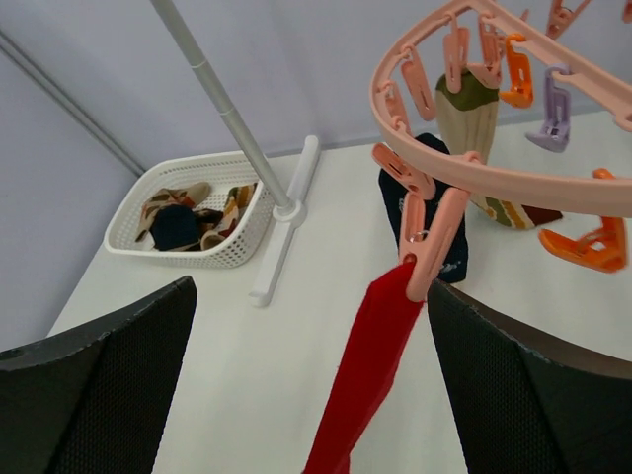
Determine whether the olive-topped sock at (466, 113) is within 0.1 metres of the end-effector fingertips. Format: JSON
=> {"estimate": false}
